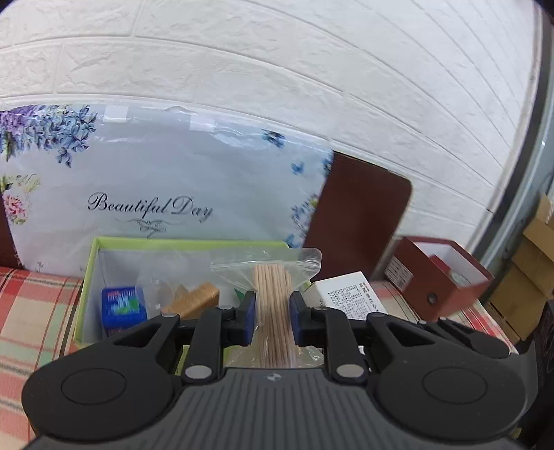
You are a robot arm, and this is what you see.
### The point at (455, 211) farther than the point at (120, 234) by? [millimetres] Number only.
263

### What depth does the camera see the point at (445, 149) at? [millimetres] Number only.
440

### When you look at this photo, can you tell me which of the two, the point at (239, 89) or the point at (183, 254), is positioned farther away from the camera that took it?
point at (183, 254)

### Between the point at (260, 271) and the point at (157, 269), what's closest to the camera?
point at (260, 271)

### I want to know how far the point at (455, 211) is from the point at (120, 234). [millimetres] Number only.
754

